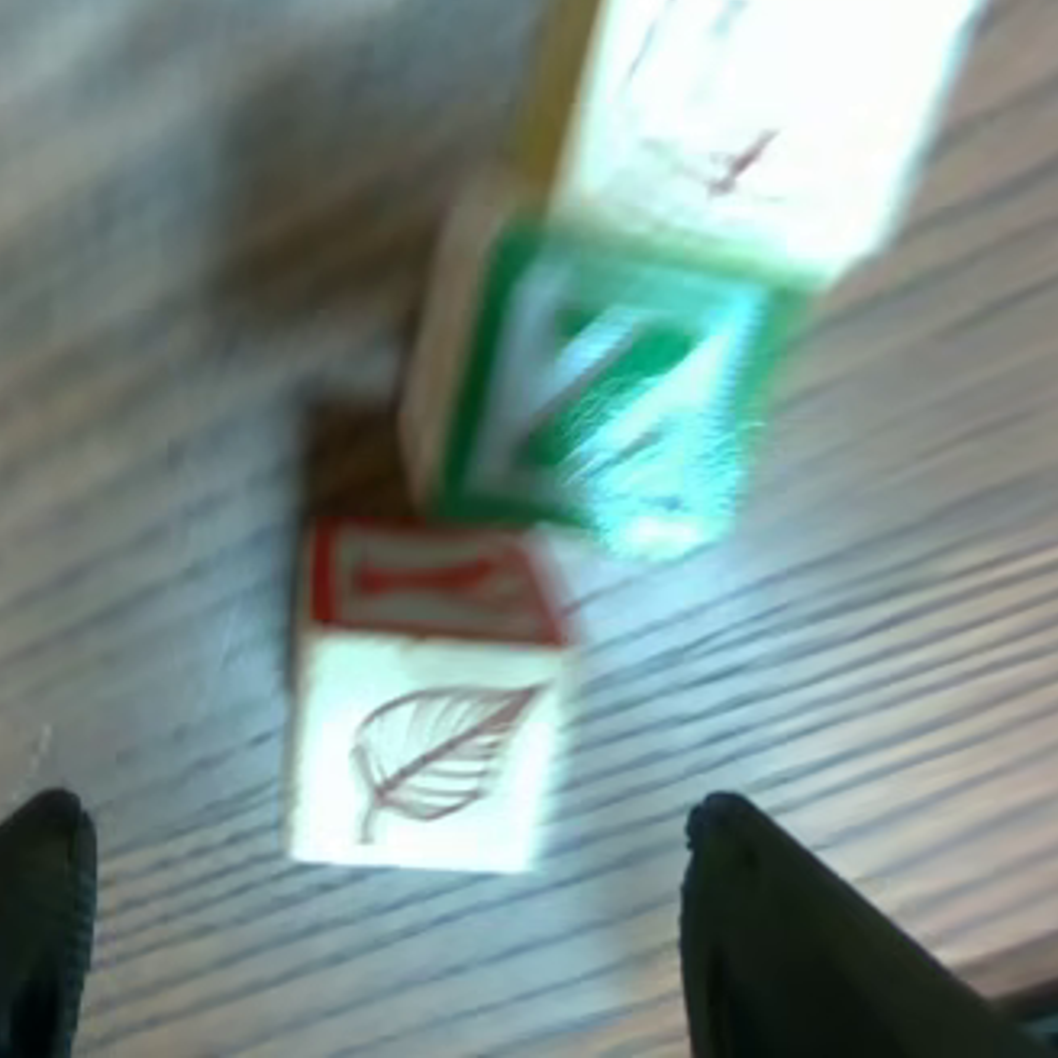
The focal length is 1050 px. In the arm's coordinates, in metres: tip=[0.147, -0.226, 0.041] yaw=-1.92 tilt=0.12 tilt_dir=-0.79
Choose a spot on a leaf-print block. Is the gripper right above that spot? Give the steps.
Leaf-print block: pixel (433, 659)
Going straight down, the gripper lands at: (360, 730)
Gap right in the picture ≈ 0.008 m
Gap up in the picture ≈ 0.008 m
Picture right, in the arm's axes = (cos(yaw), sin(yaw)) = (cos(-1.92), sin(-1.92)) = (-0.342, -0.940)
Picture up, in the arm's axes = (-sin(yaw), cos(yaw)) = (0.940, -0.342)
Move = gap right × picture right + gap up × picture up = 0.008 × (-0.342, -0.940) + 0.008 × (0.940, -0.342) = (0.005, -0.010) m
New position = tip + move = (0.147, -0.226) + (0.005, -0.010) = (0.152, -0.236) m
Distance to move = √(0.005² + (-0.010)²) = 0.011 m
Lined up (within 0.02 m)? 0.011 < 0.02, so yes
